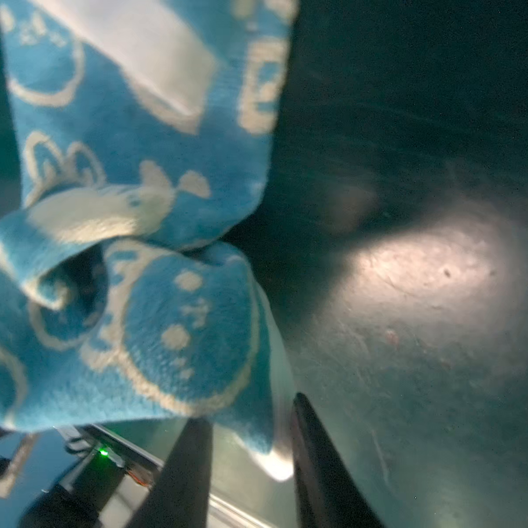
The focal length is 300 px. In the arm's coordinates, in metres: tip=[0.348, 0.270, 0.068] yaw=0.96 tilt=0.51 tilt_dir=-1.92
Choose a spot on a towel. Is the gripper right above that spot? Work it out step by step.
Towel: pixel (113, 320)
Where the gripper would land: (300, 302)
Error right in the image ≈ -0.038 m
Error up in the image ≈ 0.031 m (measured in the arm's xy plane; from this camera angle, the point appears below the landing spot)
Image right, in the arm's axes = (cos(yaw), sin(yaw)) = (cos(0.96), sin(0.96)) = (0.574, 0.819)
Image up, in the arm's axes = (-sin(yaw), cos(yaw)) = (-0.819, 0.574)
Move = error right × image right + error up × image up = -0.038 × (0.574, 0.819) + 0.031 × (-0.819, 0.574) = (-0.047, -0.013) m
Target = tip + move = (0.348, 0.270) + (-0.047, -0.013) = (0.301, 0.257) m
Length of the move = √((-0.047)² + (-0.013)²) = 0.049 m
Lined up (within 0.02 m)? 0.049 ≥ 0.02, so no
